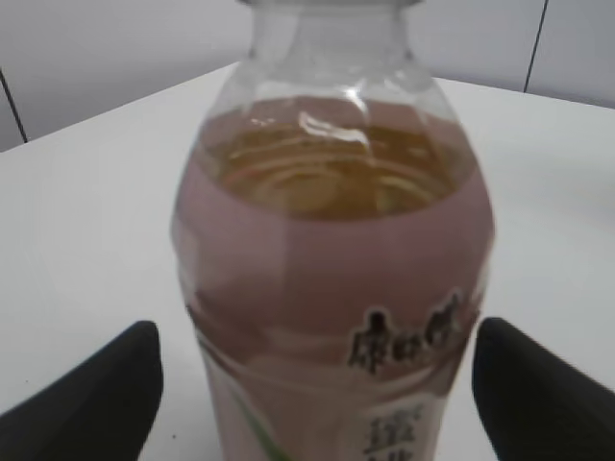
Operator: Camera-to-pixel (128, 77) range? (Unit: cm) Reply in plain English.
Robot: The depth of pixel (128, 77) is 52.8 centimeters.
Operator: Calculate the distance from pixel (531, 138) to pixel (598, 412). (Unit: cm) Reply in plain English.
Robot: Measured point to point, pixel (531, 138) and pixel (598, 412) are 41.1 centimeters apart.
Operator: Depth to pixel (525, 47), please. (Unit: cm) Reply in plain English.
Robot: The range from the camera to pixel (525, 47) is 55.9 centimeters.
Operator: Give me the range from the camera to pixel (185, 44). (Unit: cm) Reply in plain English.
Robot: Relative to the camera, pixel (185, 44) sits at a depth of 57.0 centimeters.
